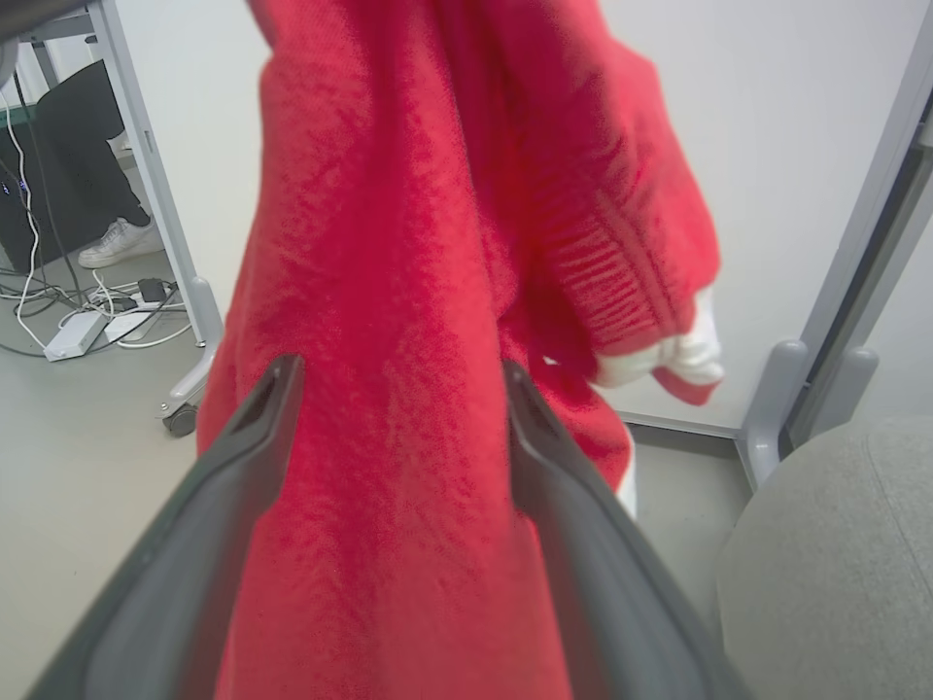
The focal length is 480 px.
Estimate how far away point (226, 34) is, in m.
0.638
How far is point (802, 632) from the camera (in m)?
0.309
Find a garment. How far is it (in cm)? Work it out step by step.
Pixel: (77, 108)
Edges: (66, 79), (107, 226)
Apparent size = √((107 − 66)² + (226 − 79)²) = 153 px
Real size ≈ 46.1 cm
Depth = focal length × real size / apparent size = 480 × 46.1 / 153 = 144.6 cm
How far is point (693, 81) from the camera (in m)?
0.497
